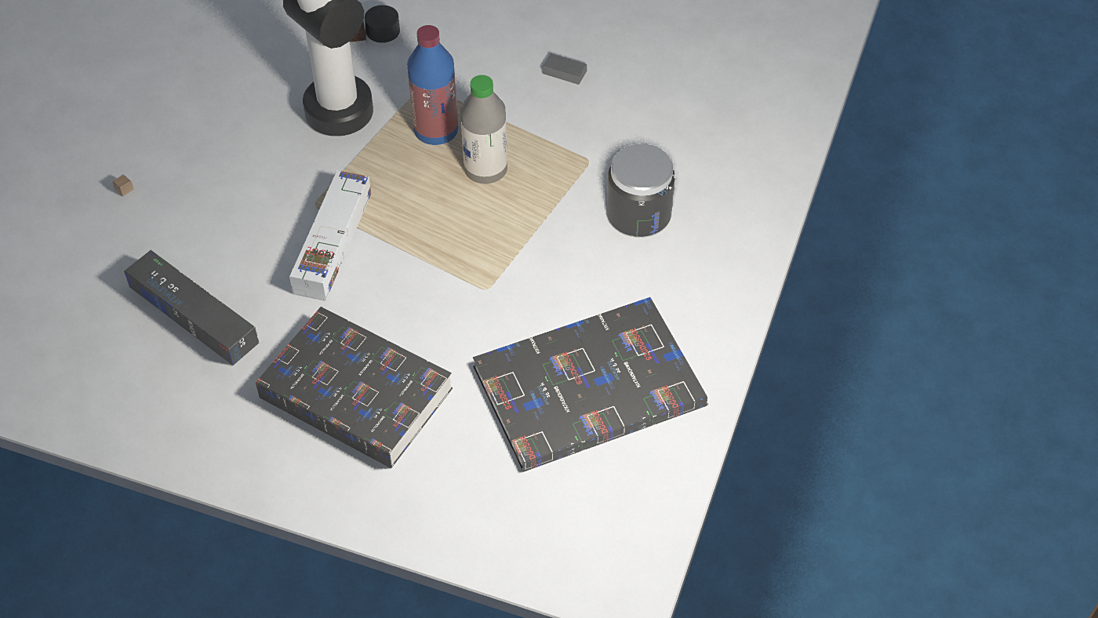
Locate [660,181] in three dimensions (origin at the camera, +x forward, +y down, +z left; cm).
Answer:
(206.5, -16.5, -14.5)

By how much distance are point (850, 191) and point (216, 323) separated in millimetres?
1450

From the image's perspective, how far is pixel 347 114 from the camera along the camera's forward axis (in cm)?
222.5

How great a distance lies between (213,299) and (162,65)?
47.8 cm

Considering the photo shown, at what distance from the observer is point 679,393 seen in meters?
1.962

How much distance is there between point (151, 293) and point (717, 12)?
3.096 ft

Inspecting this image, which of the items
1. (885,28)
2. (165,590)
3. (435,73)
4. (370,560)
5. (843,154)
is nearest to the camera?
(370,560)

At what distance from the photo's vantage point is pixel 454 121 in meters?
2.222

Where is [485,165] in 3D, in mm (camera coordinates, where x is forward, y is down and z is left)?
(2162, -194, 86)

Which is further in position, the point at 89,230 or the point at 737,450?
the point at 737,450

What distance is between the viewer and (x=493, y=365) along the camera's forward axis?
6.517ft

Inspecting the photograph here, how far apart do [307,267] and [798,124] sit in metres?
0.727

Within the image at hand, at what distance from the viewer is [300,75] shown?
2.319 metres

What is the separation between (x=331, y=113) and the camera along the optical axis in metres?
2.226

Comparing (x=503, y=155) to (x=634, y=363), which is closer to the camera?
(x=634, y=363)

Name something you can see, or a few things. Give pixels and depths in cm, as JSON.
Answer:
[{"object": "cap", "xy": [382, 23], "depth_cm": 234.3}, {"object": "book", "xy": [355, 386], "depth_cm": 195.2}]

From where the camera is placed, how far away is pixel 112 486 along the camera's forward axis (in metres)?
2.649

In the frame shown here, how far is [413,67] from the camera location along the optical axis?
84.04 inches
